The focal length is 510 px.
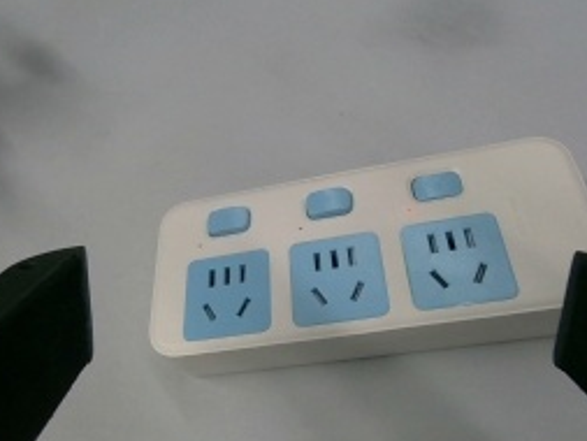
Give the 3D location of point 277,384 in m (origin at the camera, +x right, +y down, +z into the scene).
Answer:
(-0.007, 0.065, 0.199)

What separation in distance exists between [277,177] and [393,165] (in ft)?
0.224

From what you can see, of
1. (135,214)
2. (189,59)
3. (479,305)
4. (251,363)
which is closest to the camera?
(479,305)

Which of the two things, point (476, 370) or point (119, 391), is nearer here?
point (476, 370)

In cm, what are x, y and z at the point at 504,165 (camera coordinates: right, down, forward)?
(8.0, -2.1, 19.5)

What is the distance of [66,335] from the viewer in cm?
8.5

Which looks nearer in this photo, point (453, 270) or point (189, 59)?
point (453, 270)

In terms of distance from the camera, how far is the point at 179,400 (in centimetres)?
20.5

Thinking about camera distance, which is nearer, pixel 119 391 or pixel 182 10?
pixel 119 391

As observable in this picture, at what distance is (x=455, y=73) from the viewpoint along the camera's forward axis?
263 millimetres

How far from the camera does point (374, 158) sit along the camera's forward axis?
0.808ft

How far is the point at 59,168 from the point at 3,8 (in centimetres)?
23.4

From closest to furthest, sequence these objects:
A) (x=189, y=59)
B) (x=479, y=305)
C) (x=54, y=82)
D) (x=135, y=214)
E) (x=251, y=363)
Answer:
(x=479, y=305)
(x=251, y=363)
(x=135, y=214)
(x=189, y=59)
(x=54, y=82)

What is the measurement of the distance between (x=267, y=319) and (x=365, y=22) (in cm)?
20.0

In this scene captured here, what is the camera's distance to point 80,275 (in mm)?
91

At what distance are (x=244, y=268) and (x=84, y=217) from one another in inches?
4.91

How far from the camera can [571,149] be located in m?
0.224

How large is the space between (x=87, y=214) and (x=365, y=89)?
16.6 cm

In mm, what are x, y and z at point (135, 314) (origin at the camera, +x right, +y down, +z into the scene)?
(-74, 44, 232)

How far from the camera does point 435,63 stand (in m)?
0.270

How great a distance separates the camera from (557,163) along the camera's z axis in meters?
0.191

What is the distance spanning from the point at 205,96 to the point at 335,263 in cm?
16.0

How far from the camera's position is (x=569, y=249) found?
0.172m
